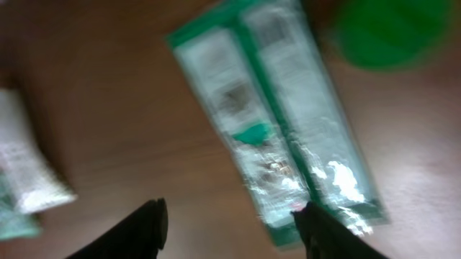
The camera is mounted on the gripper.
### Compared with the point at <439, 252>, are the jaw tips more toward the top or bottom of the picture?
top

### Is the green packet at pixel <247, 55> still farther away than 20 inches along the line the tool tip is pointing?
no

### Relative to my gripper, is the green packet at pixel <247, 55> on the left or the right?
right

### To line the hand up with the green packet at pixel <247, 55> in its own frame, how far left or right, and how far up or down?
right: 0.8 inches, then up: 1.5 inches

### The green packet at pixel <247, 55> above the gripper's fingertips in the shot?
yes

